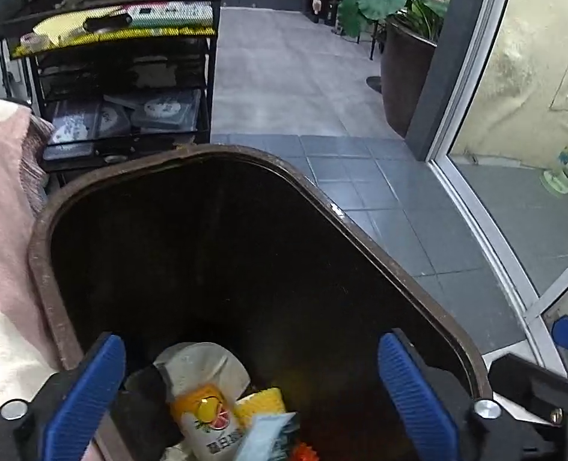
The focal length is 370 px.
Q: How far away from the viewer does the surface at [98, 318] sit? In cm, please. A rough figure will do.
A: 30 cm
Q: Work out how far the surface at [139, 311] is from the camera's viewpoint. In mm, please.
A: 360 mm
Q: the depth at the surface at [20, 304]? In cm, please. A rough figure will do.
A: 15 cm
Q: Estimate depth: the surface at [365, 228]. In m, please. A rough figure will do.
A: 1.23 m
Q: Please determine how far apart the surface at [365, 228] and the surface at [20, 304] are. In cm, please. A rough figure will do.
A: 116 cm
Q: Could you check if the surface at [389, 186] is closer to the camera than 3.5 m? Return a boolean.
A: True
